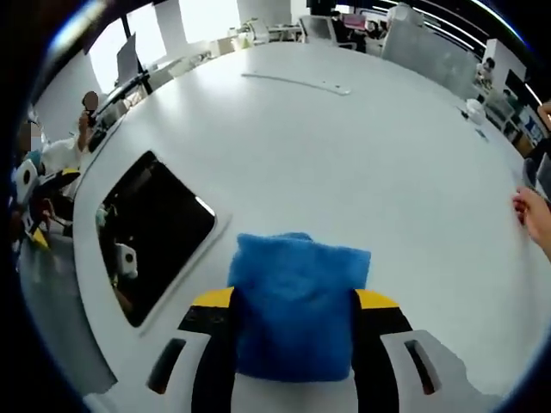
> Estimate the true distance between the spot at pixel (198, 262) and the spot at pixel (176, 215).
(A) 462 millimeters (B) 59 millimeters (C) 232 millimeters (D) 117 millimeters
B
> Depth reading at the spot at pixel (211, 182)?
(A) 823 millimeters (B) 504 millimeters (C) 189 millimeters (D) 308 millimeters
C
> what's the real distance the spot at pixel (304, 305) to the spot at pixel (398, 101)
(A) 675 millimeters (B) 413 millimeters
B
